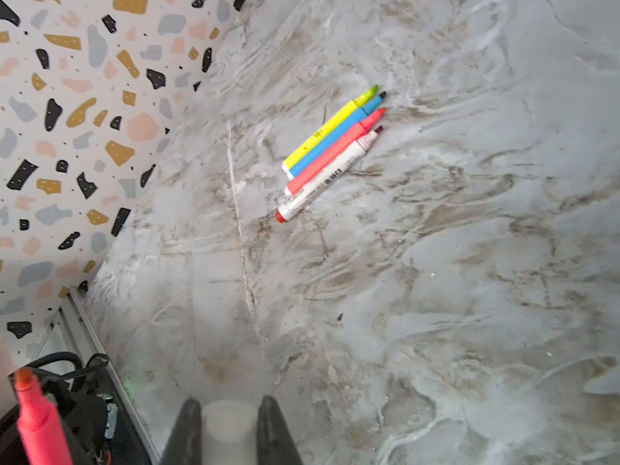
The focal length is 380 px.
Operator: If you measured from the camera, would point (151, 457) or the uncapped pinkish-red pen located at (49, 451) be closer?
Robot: The uncapped pinkish-red pen located at (49, 451).
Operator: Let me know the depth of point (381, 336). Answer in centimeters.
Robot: Approx. 30.5 cm.
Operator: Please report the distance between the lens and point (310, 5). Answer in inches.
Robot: Approx. 21.1 in.
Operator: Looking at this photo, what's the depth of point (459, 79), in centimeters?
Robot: Approx. 35.3 cm.
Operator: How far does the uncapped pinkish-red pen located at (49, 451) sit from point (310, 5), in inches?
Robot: Approx. 22.3 in.
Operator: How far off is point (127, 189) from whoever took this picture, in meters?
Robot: Approx. 0.672 m.
